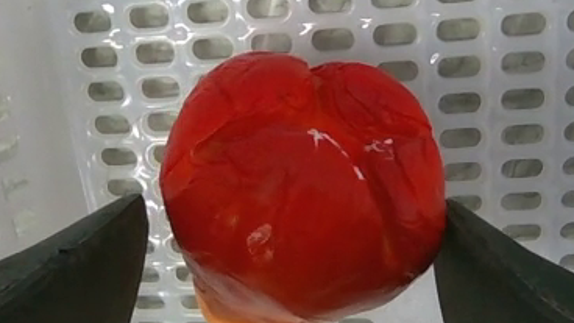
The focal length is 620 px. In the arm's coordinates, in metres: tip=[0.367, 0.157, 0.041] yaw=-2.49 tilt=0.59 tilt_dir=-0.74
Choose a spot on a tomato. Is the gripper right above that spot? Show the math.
Tomato: at (303, 175)
Going straight down, the gripper lands at: (285, 213)
Error right in the picture ≈ 0.009 m
Error up in the picture ≈ 0.020 m
Picture right, in the arm's axes = (cos(yaw), sin(yaw)) = (cos(-2.49), sin(-2.49)) = (-0.795, -0.606)
Picture up, in the arm's axes = (-sin(yaw), cos(yaw)) = (0.606, -0.795)
Move = error right * picture right + error up * picture up = 0.009 * (-0.795, -0.606) + 0.020 * (0.606, -0.795) = (0.005, -0.021) m
Goal = tip + move = (0.367, 0.157) + (0.005, -0.021) = (0.372, 0.136) m
Distance to move = sqrt(0.005^2 + (-0.021)^2) = 0.022 m
Lined up (within 0.02 m)? 0.022 >= 0.02, so no
